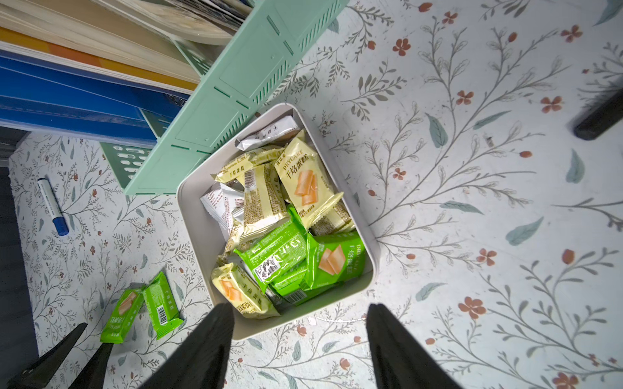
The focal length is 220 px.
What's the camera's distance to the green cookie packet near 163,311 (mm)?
about 335 mm
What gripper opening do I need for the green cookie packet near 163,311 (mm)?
about 47 mm
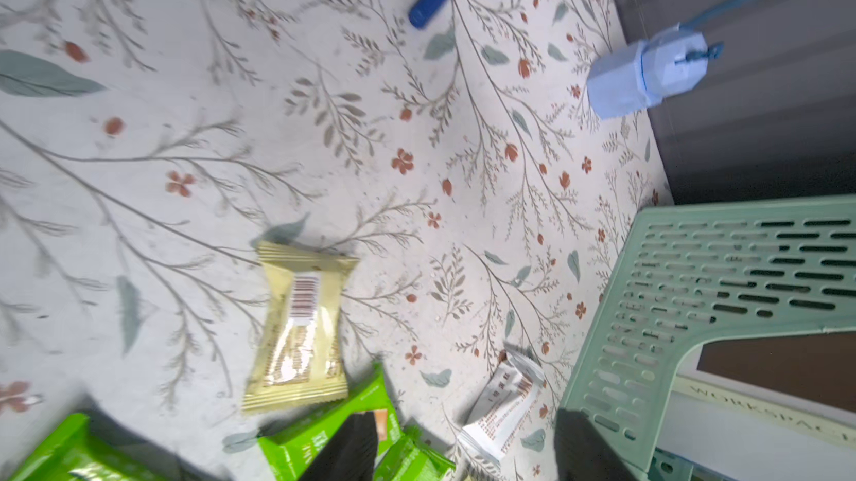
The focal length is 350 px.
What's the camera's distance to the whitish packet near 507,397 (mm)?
about 276 mm
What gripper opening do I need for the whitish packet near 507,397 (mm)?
about 39 mm
